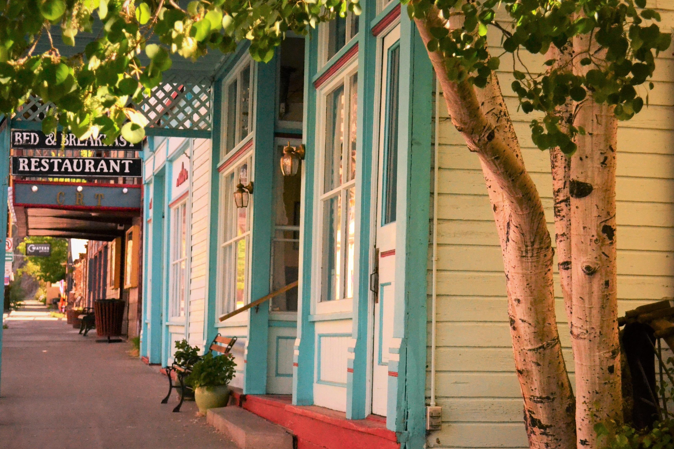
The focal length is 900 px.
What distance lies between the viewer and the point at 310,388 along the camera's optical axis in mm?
7324

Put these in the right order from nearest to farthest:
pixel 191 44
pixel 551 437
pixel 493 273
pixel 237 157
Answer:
pixel 191 44 < pixel 551 437 < pixel 493 273 < pixel 237 157

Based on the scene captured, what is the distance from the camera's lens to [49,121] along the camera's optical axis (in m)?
2.54

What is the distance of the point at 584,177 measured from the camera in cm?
381

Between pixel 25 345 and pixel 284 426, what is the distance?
13.7m

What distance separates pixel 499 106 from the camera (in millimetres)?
3798

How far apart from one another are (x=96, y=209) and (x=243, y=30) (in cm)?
1541

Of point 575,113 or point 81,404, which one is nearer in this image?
point 575,113

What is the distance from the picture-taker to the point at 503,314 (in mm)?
5253

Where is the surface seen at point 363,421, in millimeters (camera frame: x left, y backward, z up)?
(-171, -5822, -1273)

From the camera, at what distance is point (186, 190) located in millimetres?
13474

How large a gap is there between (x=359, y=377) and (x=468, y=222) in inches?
56.0

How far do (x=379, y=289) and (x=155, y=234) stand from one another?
1084cm

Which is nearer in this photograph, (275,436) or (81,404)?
(275,436)

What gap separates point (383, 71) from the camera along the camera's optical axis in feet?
20.1

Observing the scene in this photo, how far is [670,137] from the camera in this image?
552cm

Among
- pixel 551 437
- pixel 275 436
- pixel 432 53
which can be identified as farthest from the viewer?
pixel 275 436

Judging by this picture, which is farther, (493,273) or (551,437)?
(493,273)

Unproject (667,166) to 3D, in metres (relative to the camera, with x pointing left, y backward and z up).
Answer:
(-2.00, -5.50, 0.35)

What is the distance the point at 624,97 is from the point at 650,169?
2.58 m

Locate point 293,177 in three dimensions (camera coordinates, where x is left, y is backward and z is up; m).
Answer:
(0.44, -9.14, 0.47)

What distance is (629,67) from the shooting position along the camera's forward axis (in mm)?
3015

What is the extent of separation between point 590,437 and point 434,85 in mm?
2306
